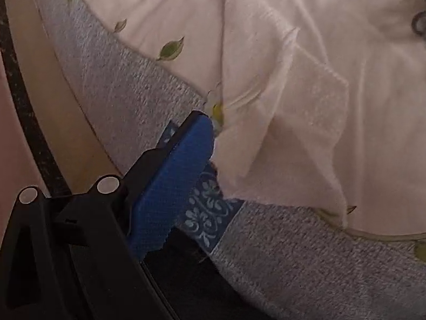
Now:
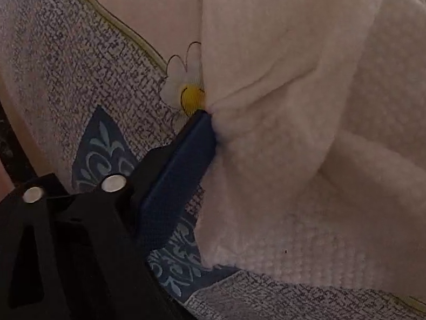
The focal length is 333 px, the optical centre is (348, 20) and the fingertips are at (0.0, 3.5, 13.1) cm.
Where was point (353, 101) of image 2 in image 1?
[282, 101]
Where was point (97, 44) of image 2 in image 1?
[171, 89]
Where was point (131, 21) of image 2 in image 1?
[188, 77]
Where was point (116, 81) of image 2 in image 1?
[181, 106]
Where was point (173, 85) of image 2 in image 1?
[209, 104]
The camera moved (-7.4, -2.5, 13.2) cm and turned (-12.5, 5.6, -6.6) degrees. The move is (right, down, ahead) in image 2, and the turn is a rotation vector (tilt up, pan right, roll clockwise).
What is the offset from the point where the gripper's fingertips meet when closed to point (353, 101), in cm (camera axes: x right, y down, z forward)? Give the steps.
Match in image 1: (282, 101)
Lens distortion: small
Without the rotation = (282, 101) rotated by (12.5, -5.6, 6.6) degrees = (245, 18)
Shift in x = 245 - 353 = -108 px
Pixels from centre = 245 - 348 = -103 px
Depth = (focal length × move right - pixels from centre × move ahead) / shift = (333 × (-7.4) - (-103) × 13.2) / (-108) = (-2464.2 - (-1359.6)) / (-108) = -1104.6 / (-108) = 10.2 cm
Right of the camera = (x - centre x) × depth / focal length = (353 - 348) × 10.2 / 333 = 0.2 cm
Down from the camera = (y - centre y) × depth / focal length = (101 - 20) × 10.2 / 333 = 2.5 cm
Offset = (right, down, depth) - fingertips = (0.2, 2.5, 10.2) - (0.0, 3.5, 13.1) = (0.2, -1.0, -2.9) cm
If I closed now, would that point be between the fingertips? maybe
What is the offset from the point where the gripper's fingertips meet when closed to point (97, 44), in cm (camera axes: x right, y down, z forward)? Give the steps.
Match in image 1: (171, 89)
Lens distortion: too large to triangulate
Estimated depth ≈ 11.3 cm
Right of the camera ≈ -10.7 cm
Down from the camera ≈ 1.0 cm
Offset = (right, down, depth) - fingertips = (-10.7, 1.0, 11.3) - (0.0, 3.5, 13.1) = (-10.7, -2.5, -1.8) cm
If I closed now, would that point be between the fingertips? no
